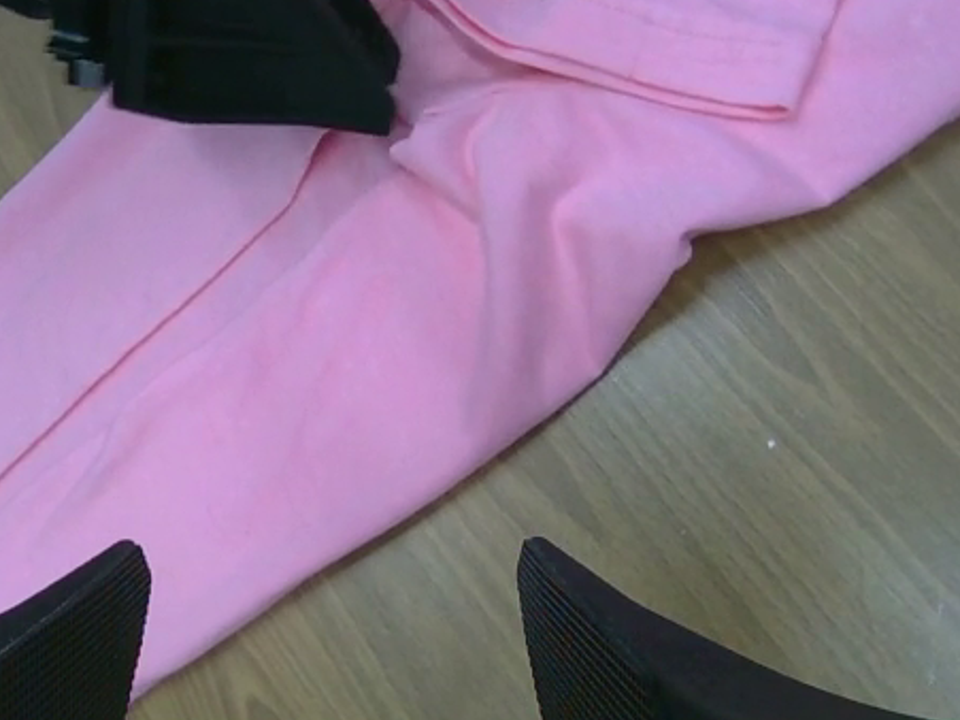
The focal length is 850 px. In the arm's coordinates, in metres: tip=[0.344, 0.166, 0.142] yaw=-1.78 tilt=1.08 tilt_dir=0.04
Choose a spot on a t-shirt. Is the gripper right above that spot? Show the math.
T-shirt: pixel (313, 361)
Spot straight below the gripper: (512, 569)
Gap right in the picture ≈ -0.067 m
Gap up in the picture ≈ 0.074 m
Picture right, in the arm's axes = (cos(yaw), sin(yaw)) = (cos(-1.78), sin(-1.78)) = (-0.208, -0.978)
Picture up, in the arm's axes = (-sin(yaw), cos(yaw)) = (0.978, -0.208)
Move = gap right × picture right + gap up × picture up = -0.067 × (-0.208, -0.978) + 0.074 × (0.978, -0.208) = (0.086, 0.050) m
Target = tip + move = (0.344, 0.166) + (0.086, 0.050) = (0.430, 0.216) m
Length of the move = √(0.086² + 0.050²) = 0.099 m
Lined up (within 0.02 m)? 0.099 ≥ 0.02, so no
